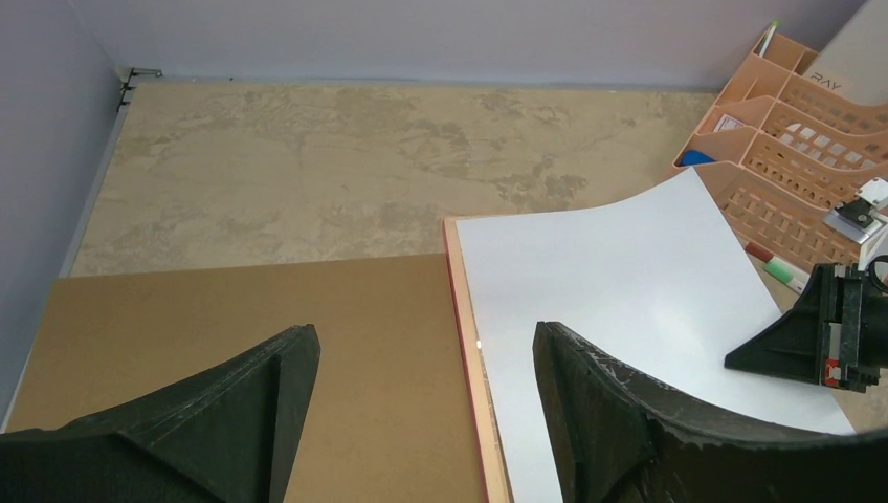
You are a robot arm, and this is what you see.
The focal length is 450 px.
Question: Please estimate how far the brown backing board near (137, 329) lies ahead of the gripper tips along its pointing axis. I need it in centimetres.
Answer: Around 16.2 cm forward.

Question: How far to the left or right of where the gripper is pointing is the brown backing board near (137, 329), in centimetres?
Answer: Probably 30.2 cm to the left.

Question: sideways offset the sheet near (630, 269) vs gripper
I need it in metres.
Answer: Looks like 0.209 m to the right.

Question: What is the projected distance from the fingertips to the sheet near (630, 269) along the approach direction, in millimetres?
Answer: Close to 246 mm.

